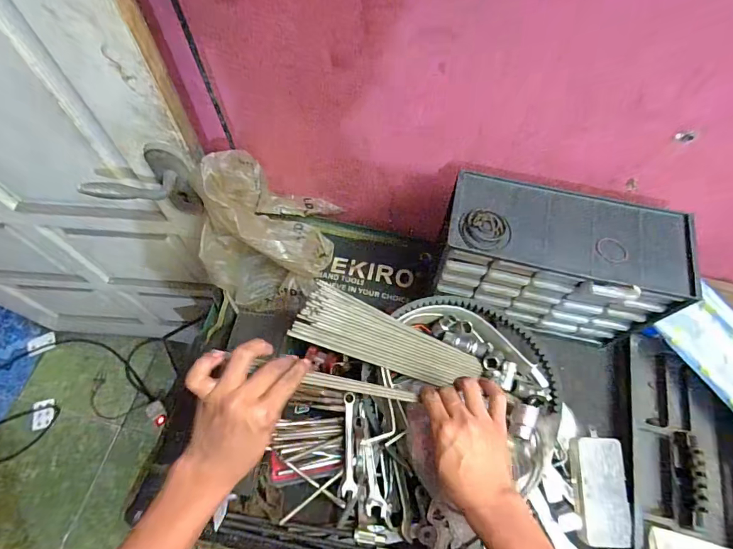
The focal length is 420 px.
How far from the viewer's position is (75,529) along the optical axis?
1.16m

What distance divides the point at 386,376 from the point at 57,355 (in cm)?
131.0

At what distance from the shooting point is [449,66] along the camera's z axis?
18.00 inches

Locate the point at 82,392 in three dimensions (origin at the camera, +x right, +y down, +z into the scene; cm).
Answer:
(-89.7, 37.4, 131.0)

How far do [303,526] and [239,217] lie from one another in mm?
428

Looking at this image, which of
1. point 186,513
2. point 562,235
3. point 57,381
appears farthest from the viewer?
point 57,381

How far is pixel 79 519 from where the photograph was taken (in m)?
1.17

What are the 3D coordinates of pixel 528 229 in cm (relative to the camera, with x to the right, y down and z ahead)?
(20.0, -5.5, 51.3)

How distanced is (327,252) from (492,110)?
1.081 ft

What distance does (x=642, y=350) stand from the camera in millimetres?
636

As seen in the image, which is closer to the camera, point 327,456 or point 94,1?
point 94,1

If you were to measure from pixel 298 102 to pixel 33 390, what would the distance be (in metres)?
1.38

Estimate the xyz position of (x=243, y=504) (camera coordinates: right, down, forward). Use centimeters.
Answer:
(-15.9, 29.7, 53.8)

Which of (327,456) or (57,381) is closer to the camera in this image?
(327,456)

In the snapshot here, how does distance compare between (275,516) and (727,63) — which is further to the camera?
(275,516)

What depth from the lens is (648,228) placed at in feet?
1.70

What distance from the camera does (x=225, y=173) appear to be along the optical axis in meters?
0.58

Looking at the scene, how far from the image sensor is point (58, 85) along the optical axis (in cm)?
47.5

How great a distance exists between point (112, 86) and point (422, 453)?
22.47 inches

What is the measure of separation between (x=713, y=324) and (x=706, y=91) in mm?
348

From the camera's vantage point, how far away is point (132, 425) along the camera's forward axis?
129.2 cm

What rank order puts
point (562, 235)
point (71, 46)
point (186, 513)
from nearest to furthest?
point (186, 513) < point (71, 46) < point (562, 235)

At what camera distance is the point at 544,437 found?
1.766 ft
